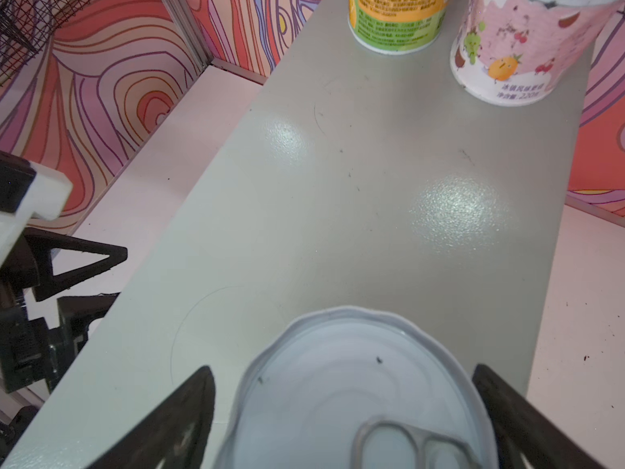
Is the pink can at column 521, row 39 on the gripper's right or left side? The pink can at column 521, row 39? right.
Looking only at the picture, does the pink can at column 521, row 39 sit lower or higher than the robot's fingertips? The pink can at column 521, row 39 is higher in the picture.
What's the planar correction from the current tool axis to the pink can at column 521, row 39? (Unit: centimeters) The gripper should go 10.2 cm right and 10.6 cm up.
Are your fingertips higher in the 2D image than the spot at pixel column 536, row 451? Yes.
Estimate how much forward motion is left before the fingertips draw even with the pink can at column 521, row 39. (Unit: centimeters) 11.1 cm in the pointing direction.
